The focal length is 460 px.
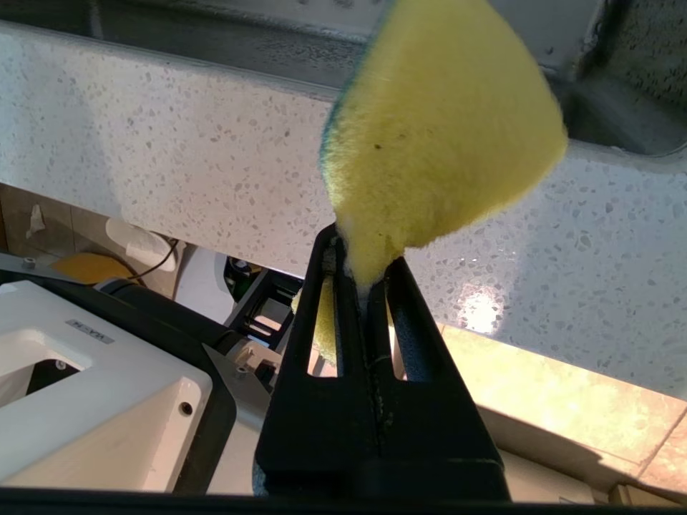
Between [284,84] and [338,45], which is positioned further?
[338,45]

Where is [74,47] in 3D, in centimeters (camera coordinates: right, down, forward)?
(-14.8, -11.5, 24.1)

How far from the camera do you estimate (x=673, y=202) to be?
0.649 ft

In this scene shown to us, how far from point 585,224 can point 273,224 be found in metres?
0.15

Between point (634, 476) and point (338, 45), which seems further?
point (634, 476)

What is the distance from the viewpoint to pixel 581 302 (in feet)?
0.73

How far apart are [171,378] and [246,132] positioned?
19.9 centimetres

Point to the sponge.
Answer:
(438, 129)

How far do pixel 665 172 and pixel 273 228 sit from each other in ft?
0.59

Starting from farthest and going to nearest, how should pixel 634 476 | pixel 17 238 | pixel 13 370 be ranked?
pixel 17 238 → pixel 634 476 → pixel 13 370

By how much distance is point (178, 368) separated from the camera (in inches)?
13.82

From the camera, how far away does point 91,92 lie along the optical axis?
9.81 inches

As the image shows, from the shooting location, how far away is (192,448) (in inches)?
14.03

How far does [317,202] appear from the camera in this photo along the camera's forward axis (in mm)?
240

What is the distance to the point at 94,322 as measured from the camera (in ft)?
1.19

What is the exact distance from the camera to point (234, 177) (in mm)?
247

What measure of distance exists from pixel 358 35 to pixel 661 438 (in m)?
1.29

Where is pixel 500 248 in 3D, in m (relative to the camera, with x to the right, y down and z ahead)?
(0.074, -0.004, 0.224)
